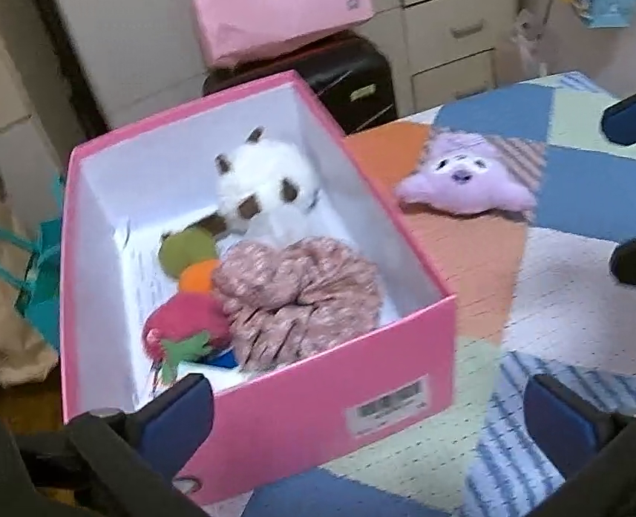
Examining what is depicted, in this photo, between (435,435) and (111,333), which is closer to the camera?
(435,435)

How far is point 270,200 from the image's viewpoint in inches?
16.80

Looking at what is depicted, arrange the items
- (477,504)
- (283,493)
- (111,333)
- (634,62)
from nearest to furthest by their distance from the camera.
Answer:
(477,504) → (283,493) → (111,333) → (634,62)

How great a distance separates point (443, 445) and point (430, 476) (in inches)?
0.86

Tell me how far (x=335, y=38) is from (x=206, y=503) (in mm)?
919

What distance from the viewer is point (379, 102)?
1.01m

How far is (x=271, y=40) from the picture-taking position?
0.93 metres

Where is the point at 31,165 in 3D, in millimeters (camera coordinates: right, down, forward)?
(-670, -212, 1154)

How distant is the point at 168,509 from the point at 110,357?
30.2 cm

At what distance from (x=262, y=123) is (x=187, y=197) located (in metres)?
0.10

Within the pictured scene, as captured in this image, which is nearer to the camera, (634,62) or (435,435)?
(435,435)

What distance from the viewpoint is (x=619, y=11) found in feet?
2.80

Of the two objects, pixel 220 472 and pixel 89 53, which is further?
pixel 89 53

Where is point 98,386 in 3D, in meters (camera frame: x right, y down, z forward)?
(-0.129, 0.074, 0.299)

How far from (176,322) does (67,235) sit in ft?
0.33

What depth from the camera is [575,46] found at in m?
1.12

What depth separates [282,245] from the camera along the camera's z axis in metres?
0.39

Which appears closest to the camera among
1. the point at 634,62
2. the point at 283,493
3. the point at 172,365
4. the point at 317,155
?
the point at 283,493

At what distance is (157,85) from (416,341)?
960mm

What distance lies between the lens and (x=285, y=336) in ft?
1.07

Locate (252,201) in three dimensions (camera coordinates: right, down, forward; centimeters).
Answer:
(-5.1, -4.4, 42.7)

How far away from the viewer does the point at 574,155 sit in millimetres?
470

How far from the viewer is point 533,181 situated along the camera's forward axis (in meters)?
0.46
